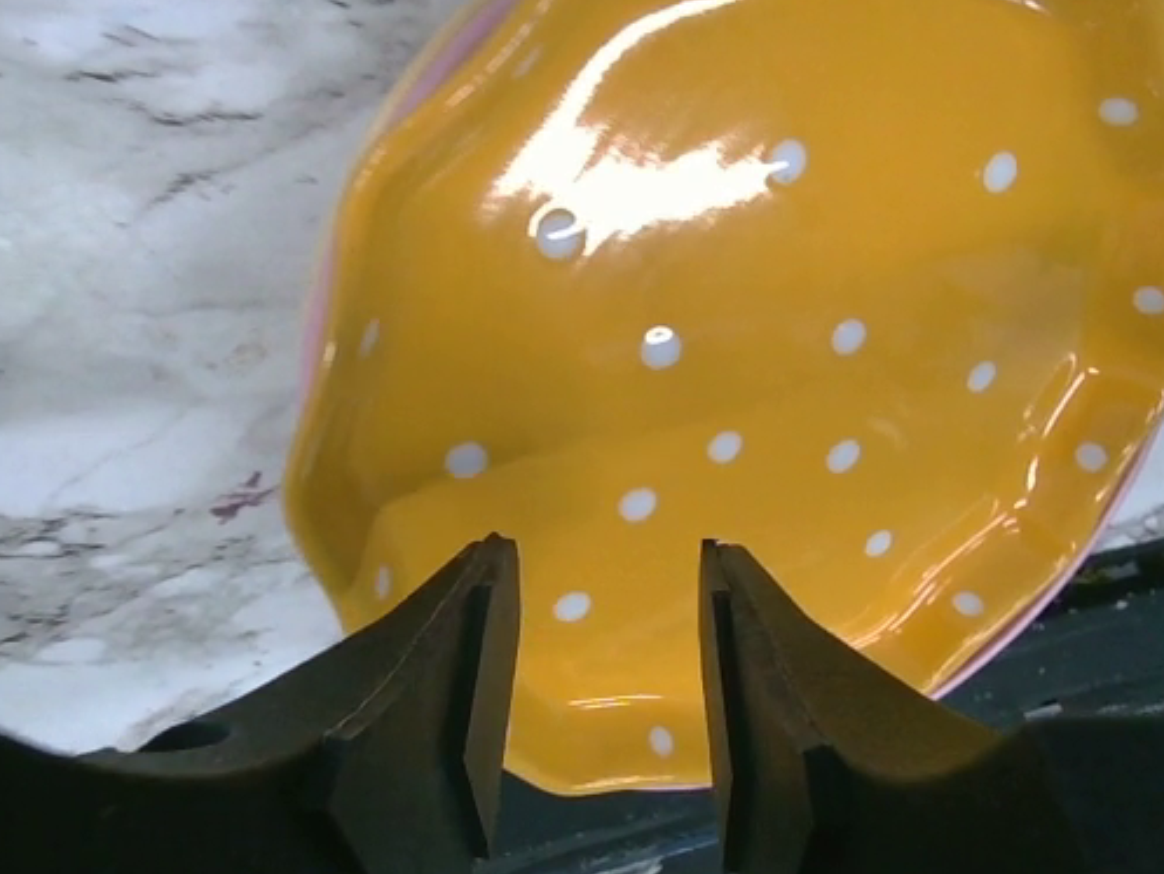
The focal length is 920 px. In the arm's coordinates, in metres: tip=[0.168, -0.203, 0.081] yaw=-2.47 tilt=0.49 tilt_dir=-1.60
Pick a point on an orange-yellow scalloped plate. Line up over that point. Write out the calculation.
Orange-yellow scalloped plate: pixel (778, 223)
Where the gripper would land: (554, 459)
Gap right in the picture ~ 0.045 m
Gap up in the picture ~ 0.042 m
Picture right, in the arm's axes = (cos(yaw), sin(yaw)) = (cos(-2.47), sin(-2.47)) = (-0.783, -0.622)
Picture up, in the arm's axes = (-sin(yaw), cos(yaw)) = (0.622, -0.783)
Move = gap right * picture right + gap up * picture up = 0.045 * (-0.783, -0.622) + 0.042 * (0.622, -0.783) = (-0.009, -0.061) m
Target = tip + move = (0.168, -0.203) + (-0.009, -0.061) = (0.159, -0.264) m
Length of the move = sqrt((-0.009)**2 + (-0.061)**2) = 0.062 m
Already lined up (within 0.02 m)? 0.062 >= 0.02, so no
